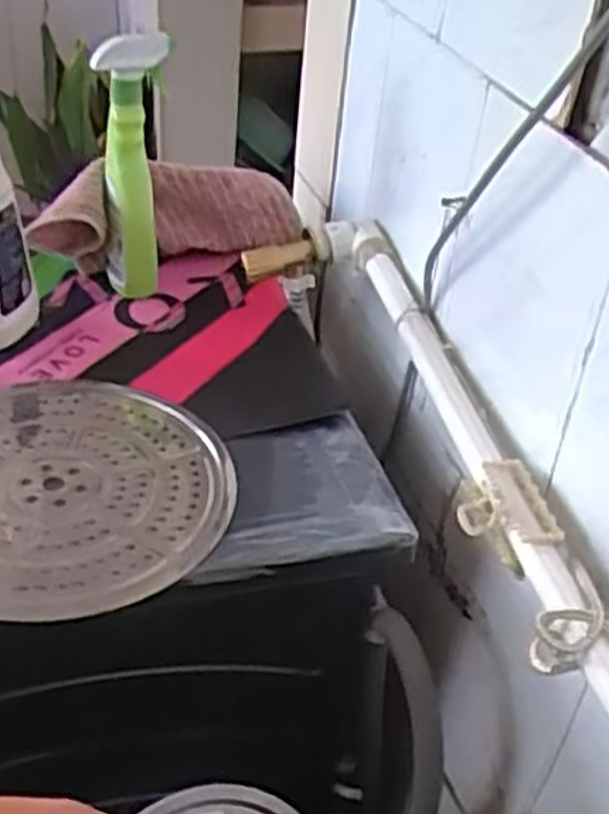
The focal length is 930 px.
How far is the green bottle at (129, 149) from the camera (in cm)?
87.1
